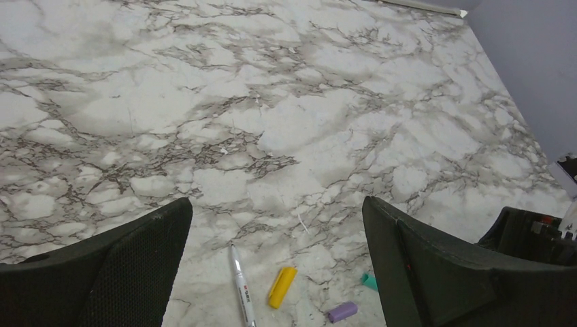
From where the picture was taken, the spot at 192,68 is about 14.3 in away.
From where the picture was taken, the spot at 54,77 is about 11.7 in away.
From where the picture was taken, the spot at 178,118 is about 13.0 in away.
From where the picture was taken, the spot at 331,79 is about 17.5 in away.
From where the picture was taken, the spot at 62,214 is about 10.0 in away.
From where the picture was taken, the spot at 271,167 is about 13.7 in away.
